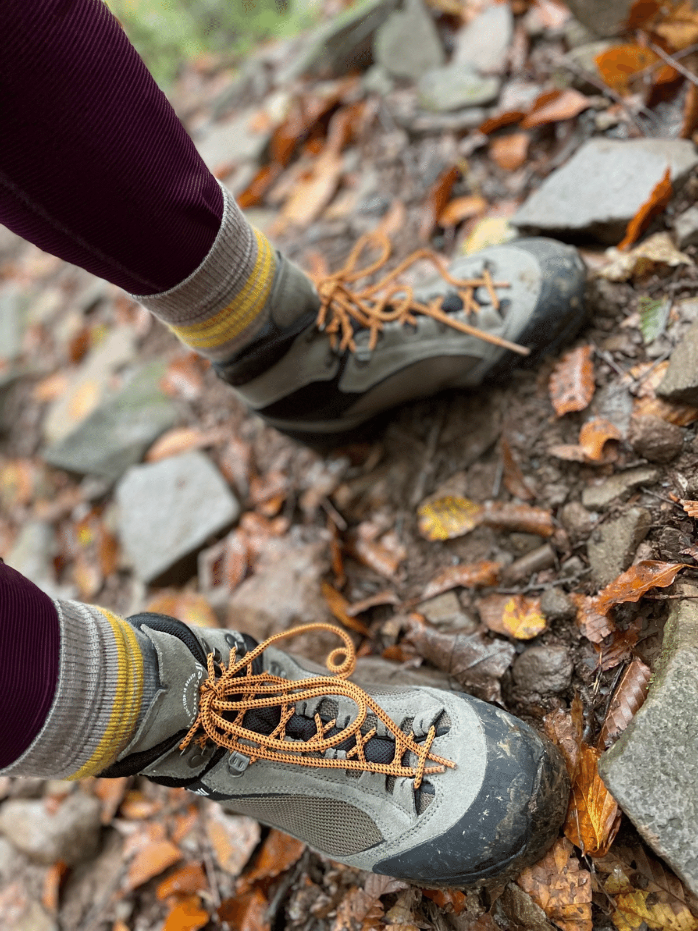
(1) Camera-to-muddy hiking boot at 347,759 range?
Solution: 47 cm.
(2) In this picture, how far from the camera is the sock cuff at 221,291?
Solution: Depth: 50 cm.
(3) Depth ordering question: the spot at pixel 22,39 in front of the mesh panel on boot at 313,821 relative to the camera? Reply YES or NO.
Solution: YES
(4) Nearer to camera: the spot at pixel 473,507, or the spot at pixel 131,734?
Solution: the spot at pixel 131,734
(5) How far is the spot at pixel 619,177 from me, looking through this camera?
Solution: Somewhere near 64 cm.
